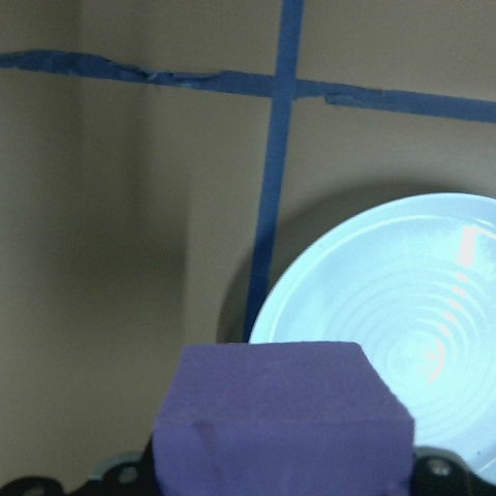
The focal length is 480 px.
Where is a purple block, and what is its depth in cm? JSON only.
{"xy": [282, 410], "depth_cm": 11.4}
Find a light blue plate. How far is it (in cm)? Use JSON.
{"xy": [430, 341], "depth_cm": 25.9}
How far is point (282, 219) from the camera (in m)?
0.24
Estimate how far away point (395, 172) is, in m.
0.24
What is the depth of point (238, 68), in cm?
22.5
